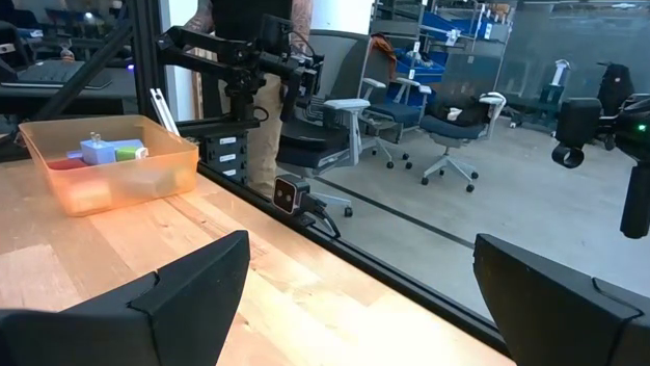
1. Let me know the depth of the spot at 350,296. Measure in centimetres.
34.7 cm
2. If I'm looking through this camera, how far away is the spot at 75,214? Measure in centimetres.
42.7 cm
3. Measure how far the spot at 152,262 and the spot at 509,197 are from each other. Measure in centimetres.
289.9 cm
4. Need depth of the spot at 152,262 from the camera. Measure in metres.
0.364 m
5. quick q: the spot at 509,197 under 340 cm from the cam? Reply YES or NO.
YES
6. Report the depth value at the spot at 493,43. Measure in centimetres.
390.6 cm
